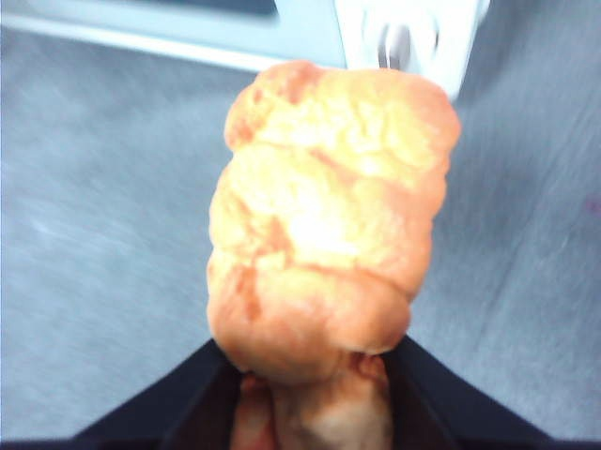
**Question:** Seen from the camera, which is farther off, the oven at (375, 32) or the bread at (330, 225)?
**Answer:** The oven

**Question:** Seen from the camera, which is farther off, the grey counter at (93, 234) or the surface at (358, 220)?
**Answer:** The grey counter at (93, 234)

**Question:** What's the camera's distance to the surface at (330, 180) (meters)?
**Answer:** 0.086 m

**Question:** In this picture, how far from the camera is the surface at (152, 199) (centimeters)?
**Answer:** 30.7 cm

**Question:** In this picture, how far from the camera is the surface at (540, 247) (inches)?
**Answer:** 9.7 in

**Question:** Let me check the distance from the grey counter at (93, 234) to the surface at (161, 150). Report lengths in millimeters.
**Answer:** 78 mm

